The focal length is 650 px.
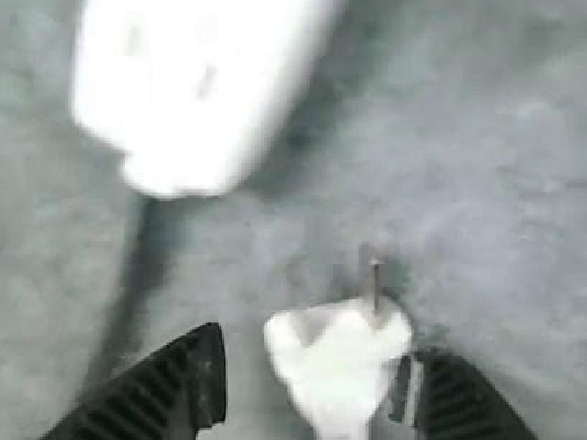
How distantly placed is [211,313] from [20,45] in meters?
0.062

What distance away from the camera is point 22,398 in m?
0.157

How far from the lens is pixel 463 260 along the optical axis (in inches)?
4.37

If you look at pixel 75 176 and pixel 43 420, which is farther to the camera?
pixel 43 420

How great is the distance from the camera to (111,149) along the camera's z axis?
12.2 centimetres

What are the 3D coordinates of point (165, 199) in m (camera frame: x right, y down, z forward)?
(-0.024, -0.004, 0.123)

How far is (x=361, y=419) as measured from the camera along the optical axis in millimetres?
115

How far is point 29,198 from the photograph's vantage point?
0.132 meters

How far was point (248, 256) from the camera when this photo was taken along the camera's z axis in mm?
123

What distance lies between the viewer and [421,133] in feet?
0.343

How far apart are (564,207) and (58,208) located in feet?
0.309

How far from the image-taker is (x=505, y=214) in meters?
0.106

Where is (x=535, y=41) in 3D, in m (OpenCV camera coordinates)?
(0.034, -0.025, 0.095)

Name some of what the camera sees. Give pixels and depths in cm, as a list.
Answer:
- white outlet block [214,25]: 8.7 cm
- white two-prong plug [336,378]: 11.3 cm

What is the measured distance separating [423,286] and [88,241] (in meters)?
0.068

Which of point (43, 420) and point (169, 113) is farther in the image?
point (43, 420)

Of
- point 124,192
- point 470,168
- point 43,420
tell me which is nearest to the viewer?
point 470,168
